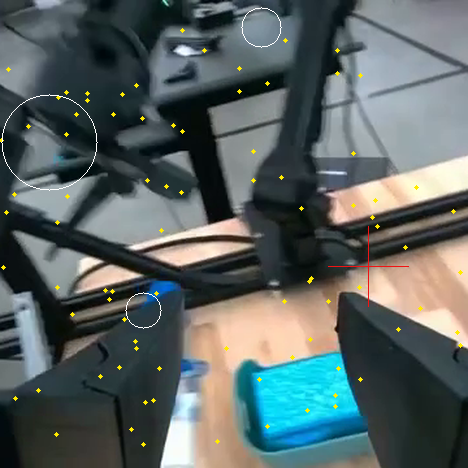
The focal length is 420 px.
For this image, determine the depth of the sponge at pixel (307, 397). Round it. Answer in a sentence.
The range from the camera to the sponge at pixel (307, 397) is 0.39 metres.

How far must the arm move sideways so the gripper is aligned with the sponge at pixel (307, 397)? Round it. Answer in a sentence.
The left/right gap between the gripper fingers and the sponge at pixel (307, 397) measures 0.07 metres right.

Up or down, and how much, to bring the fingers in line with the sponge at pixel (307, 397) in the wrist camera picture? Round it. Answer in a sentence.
In the gripper frame, the vertical correction needed to align with the sponge at pixel (307, 397) is 0.22 metres down.

